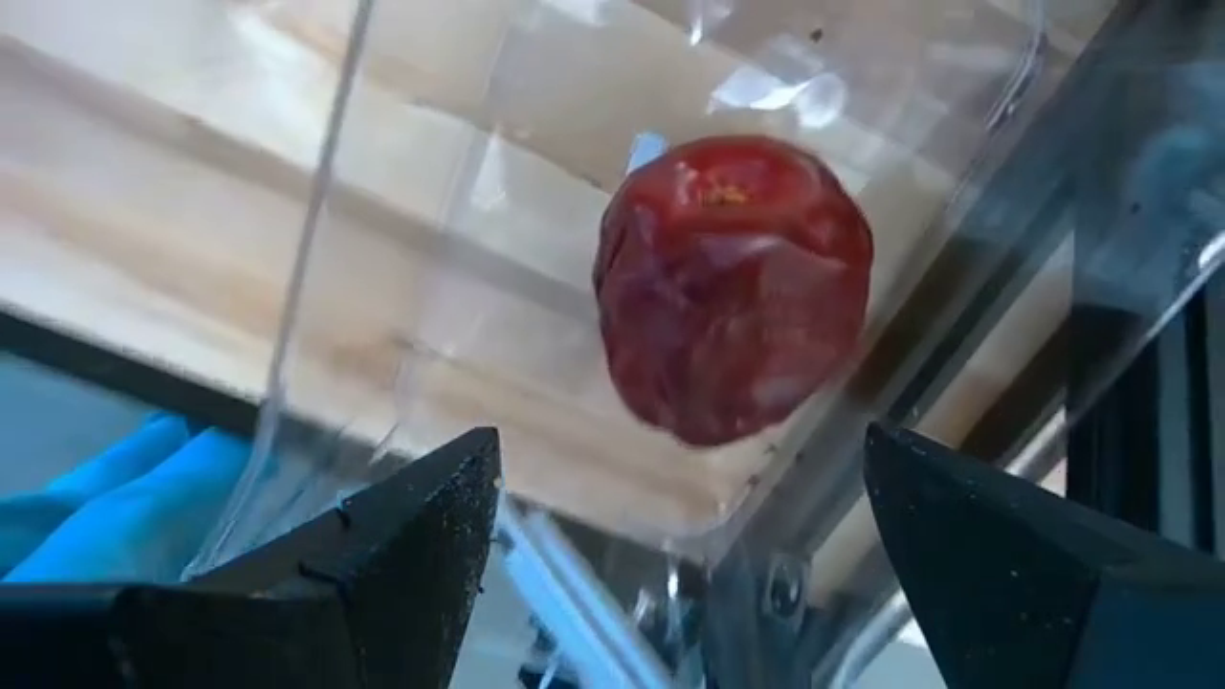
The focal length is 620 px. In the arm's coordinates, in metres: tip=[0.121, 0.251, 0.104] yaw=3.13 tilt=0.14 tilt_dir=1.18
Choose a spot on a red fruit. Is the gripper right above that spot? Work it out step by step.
Red fruit: pixel (734, 259)
Going straight down, the gripper lands at: (677, 332)
Offset right in the image ~ 0.012 m
Offset up in the image ~ 0.019 m
Image right, in the arm's axes = (cos(yaw), sin(yaw)) = (cos(3.13), sin(3.13)) = (-1.000, 0.012)
Image up, in the arm's axes = (-sin(yaw), cos(yaw)) = (-0.012, -1.000)
Move = offset right * image right + offset up * image up = 0.012 * (-1.000, 0.012) + 0.019 * (-0.012, -1.000) = (-0.012, -0.019) m
Goal = tip + move = (0.121, 0.251) + (-0.012, -0.019) = (0.109, 0.232) m
Length of the move = sqrt((-0.012)**2 + (-0.019)**2) = 0.022 m
Lined up (within 0.02 m)? 0.022 >= 0.02, so no
